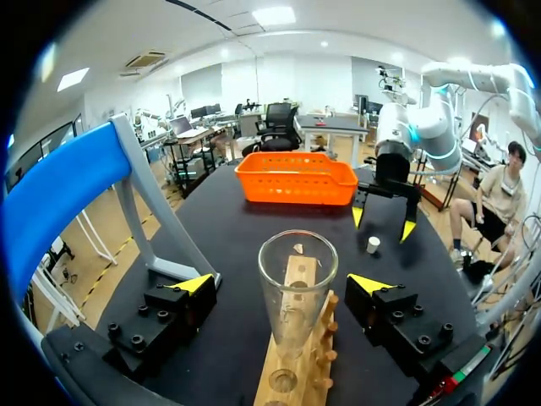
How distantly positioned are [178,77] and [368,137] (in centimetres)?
641.5

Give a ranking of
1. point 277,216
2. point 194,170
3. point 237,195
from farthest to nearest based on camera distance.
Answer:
point 194,170 → point 237,195 → point 277,216

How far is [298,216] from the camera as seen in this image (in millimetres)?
397

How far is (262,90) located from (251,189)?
5.07 m

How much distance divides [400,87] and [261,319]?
8.234ft

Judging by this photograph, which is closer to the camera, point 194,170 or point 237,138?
point 194,170

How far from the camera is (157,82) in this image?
341.0cm

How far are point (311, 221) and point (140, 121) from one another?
9.170ft

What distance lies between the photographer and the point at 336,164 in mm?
493

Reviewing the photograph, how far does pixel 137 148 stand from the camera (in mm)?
142

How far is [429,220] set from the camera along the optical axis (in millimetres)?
1466

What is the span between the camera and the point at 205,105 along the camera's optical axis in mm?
4591

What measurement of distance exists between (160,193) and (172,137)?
2.55m

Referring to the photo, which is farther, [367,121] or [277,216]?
[367,121]

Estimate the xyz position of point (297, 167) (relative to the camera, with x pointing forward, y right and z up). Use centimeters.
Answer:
(51.7, 5.5, 13.1)

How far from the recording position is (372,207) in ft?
1.37

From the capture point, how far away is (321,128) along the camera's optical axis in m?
1.48

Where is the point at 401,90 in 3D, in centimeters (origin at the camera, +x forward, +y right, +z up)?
(141.4, 148.5, 146.0)

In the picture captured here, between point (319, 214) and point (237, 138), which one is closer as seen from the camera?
point (319, 214)

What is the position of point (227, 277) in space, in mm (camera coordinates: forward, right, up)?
(273, -84, -108)

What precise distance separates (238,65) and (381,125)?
547.2 cm

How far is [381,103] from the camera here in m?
3.93

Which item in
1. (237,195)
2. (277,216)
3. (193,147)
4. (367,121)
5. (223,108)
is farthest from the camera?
(223,108)
